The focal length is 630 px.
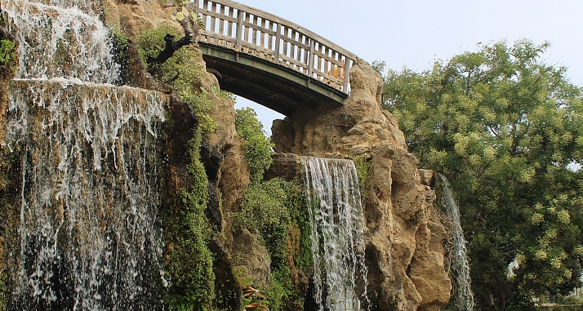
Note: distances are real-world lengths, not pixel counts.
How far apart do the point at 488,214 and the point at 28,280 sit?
53.2ft

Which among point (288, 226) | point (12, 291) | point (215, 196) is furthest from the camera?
point (288, 226)

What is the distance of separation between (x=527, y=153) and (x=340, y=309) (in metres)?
11.0

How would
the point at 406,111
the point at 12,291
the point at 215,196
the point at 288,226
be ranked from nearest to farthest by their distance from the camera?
the point at 12,291
the point at 215,196
the point at 288,226
the point at 406,111

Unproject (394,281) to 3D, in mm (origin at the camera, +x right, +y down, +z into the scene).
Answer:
(2334, 2843, 14216)

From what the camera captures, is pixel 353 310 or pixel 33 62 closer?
pixel 33 62

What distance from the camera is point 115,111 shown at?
30.7ft

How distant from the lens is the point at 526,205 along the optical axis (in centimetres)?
2067

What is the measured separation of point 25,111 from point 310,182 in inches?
257

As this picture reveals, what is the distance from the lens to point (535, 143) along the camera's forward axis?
20840 millimetres

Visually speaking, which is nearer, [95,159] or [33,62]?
[95,159]

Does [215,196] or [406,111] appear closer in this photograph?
[215,196]

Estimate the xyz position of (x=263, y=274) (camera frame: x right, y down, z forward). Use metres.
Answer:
(-0.52, 2.20, 11.56)

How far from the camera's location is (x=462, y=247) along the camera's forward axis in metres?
19.1

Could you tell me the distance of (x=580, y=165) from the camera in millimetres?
20982

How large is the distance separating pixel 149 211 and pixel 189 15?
6.46m

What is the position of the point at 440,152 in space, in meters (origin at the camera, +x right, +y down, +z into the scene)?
(5.06, -0.11, 21.43)

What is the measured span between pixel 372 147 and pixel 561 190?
7537 millimetres

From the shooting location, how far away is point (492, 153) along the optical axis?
794 inches

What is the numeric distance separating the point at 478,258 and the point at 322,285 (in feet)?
32.2

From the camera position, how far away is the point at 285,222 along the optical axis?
1278 centimetres

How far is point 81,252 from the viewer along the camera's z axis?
8.80 m

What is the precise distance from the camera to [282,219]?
12.8 m
